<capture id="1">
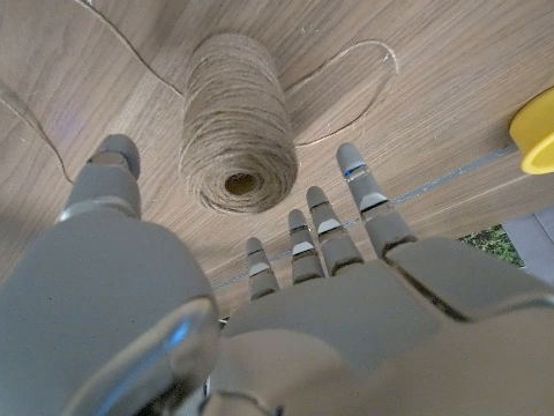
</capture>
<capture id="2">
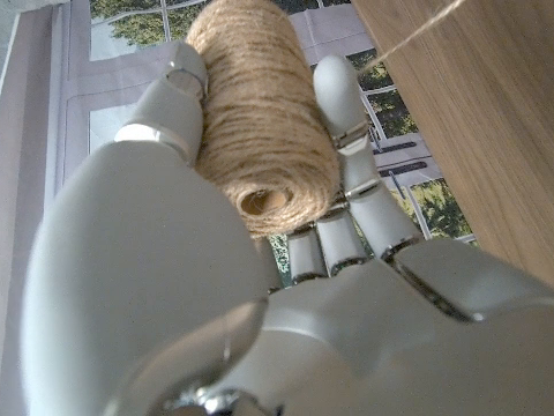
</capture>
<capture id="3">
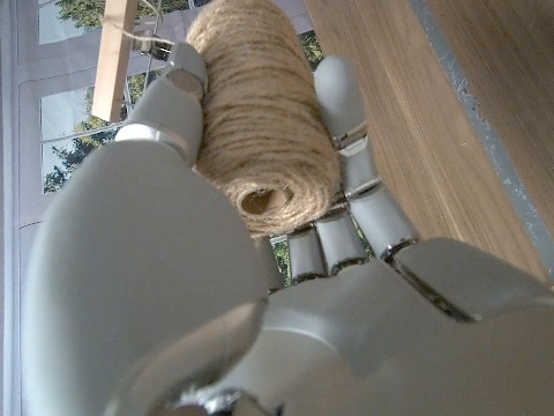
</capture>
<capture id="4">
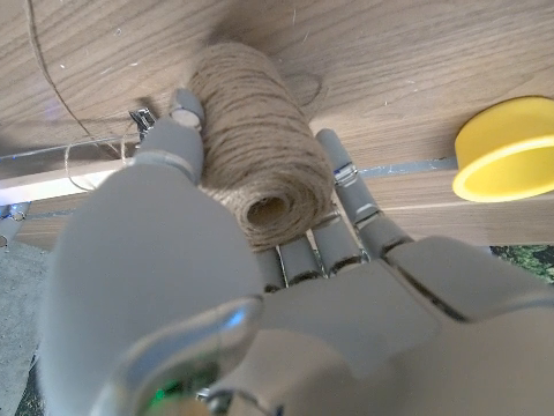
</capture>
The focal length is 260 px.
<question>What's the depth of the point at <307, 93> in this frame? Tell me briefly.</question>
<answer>About 220 millimetres.</answer>
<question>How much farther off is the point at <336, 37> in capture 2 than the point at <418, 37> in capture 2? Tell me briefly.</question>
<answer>Around 143 millimetres, I think.</answer>
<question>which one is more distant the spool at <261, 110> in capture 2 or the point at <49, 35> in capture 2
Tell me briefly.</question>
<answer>The point at <49, 35> in capture 2, it's more distant.</answer>
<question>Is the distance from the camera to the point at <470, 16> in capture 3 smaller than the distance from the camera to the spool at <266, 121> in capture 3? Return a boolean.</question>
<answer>False</answer>
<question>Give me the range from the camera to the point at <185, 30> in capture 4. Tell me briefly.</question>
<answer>180 millimetres or so.</answer>
